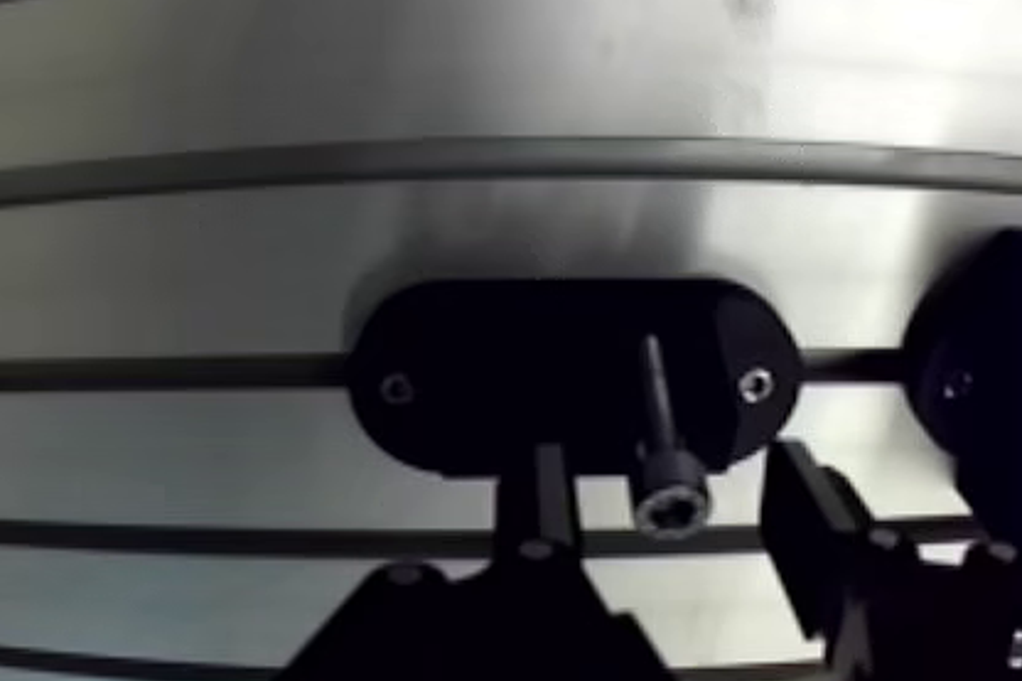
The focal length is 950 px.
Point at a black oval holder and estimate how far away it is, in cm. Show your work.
Position in the image: (450, 384)
Opposite edges: (345, 381), (801, 373)
Size in the image = √((801 - 345)² + (381 - 373)²) = 456 px
Actual size ≈ 10.5 cm
Depth = focal length · actual size / size in the image = 950 · 10.5 / 456 = 21.9 cm
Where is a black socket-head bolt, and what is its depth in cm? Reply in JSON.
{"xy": [669, 488], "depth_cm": 17.2}
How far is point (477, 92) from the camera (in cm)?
19.4
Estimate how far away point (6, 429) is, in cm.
23.2
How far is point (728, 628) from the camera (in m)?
0.256
